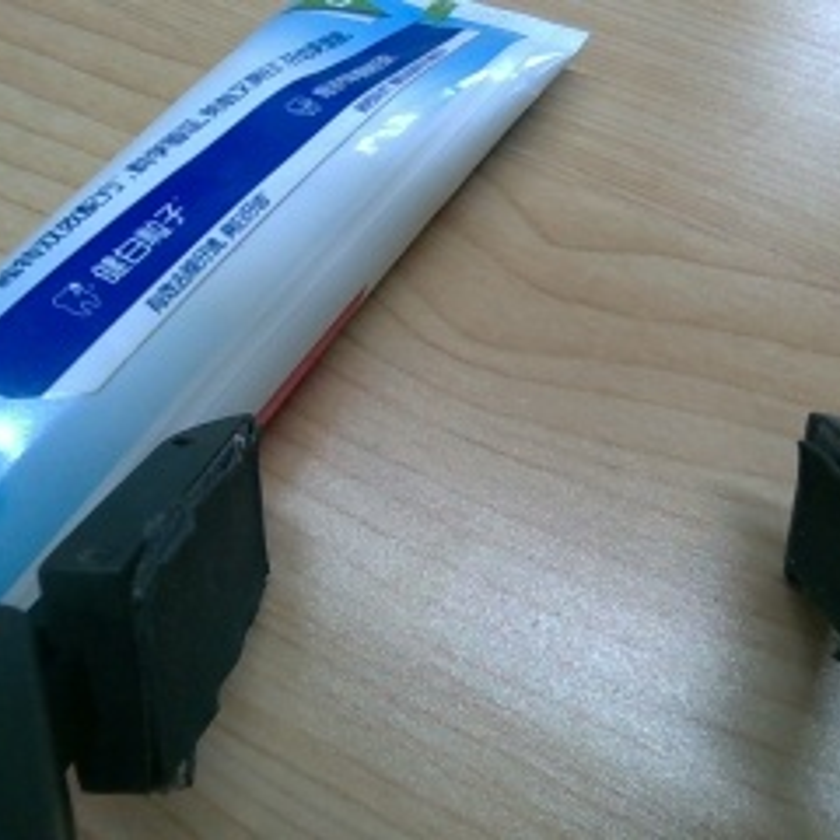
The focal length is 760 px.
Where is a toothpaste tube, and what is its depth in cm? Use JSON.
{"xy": [145, 327], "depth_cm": 9.2}
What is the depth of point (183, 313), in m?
0.09
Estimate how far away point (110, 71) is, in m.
0.16
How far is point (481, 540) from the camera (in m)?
0.11
